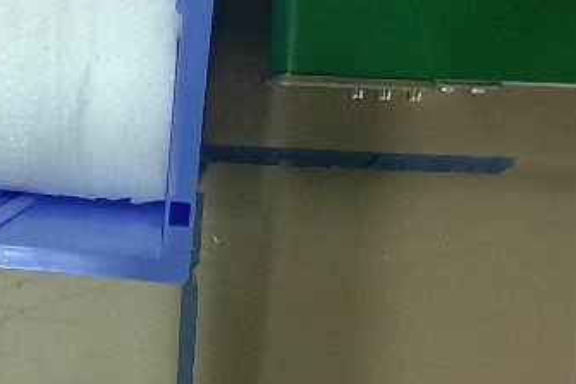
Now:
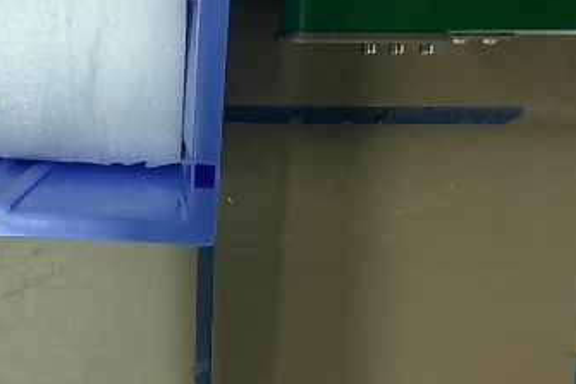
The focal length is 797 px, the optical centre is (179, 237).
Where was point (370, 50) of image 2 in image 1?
[357, 95]
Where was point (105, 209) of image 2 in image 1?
[81, 243]
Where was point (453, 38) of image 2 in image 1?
[440, 86]
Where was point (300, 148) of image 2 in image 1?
[288, 191]
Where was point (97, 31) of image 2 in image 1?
[86, 67]
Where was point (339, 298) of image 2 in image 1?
[324, 344]
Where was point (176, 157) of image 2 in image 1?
[161, 194]
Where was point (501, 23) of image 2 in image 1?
[490, 73]
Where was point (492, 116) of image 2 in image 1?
[483, 165]
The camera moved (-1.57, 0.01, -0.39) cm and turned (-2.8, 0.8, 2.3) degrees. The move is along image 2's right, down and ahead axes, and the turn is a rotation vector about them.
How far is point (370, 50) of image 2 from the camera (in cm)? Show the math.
Match in image 1: (357, 95)
Lens distortion: small
Corrected for the turn = (357, 95) rotated by (2.8, -0.8, -2.3) degrees = (340, 48)
Shift in x = 340 − 370 = -30 px
Pixels from centre = 340 − 179 = 161 px
Depth = (focal length × move right − pixels from centre × move ahead) / shift = (797 × (-1.57) − 161 × (-0.39)) / (-30) = (-1251.29 − (-62.79)) / (-30) = -1188.5 / (-30) = 39.6 cm
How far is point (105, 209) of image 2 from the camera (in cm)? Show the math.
Match in image 1: (81, 243)
Lens distortion: small
Corrected for the turn = (81, 243) rotated by (2.8, -0.8, -2.3) degrees = (69, 208)
Shift in x = 69 − 105 = -36 px
Pixels from centre = 69 − 179 = -110 px
Depth = (focal length × move right − pixels from centre × move ahead) / shift = (797 × (-1.57) − (-110) × (-0.39)) / (-36) = (-1251.29 − 42.9) / (-36) = -1294.19 / (-36) = 35.9 cm
